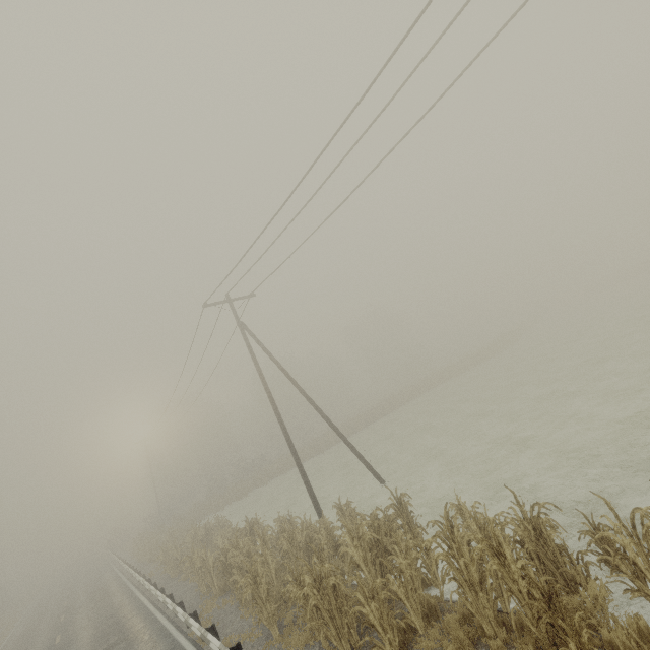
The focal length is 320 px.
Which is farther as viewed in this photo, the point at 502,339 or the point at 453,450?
the point at 502,339

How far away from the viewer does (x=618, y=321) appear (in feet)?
94.8

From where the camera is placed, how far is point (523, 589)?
493cm

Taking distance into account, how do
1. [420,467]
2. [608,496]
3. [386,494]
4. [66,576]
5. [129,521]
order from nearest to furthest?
1. [608,496]
2. [386,494]
3. [420,467]
4. [66,576]
5. [129,521]

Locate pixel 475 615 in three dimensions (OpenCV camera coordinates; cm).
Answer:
(260, 503, 561)

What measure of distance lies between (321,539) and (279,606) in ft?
7.08

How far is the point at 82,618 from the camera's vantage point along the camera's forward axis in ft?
62.0

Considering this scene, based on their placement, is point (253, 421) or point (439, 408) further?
point (253, 421)

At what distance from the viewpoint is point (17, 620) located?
30766mm

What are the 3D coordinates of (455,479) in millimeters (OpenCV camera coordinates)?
(5634, 6687, 14031)

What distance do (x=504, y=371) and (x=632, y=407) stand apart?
69.7 ft

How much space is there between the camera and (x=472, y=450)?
16453 millimetres

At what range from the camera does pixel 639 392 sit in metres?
13.5

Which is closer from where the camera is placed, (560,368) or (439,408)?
(560,368)

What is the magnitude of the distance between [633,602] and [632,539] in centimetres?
139

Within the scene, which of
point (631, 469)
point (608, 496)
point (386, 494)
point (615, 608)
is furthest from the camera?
point (386, 494)

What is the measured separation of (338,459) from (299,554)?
23.3m

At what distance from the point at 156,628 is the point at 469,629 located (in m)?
13.0

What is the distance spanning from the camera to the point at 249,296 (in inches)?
712

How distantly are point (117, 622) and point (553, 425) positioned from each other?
2215cm
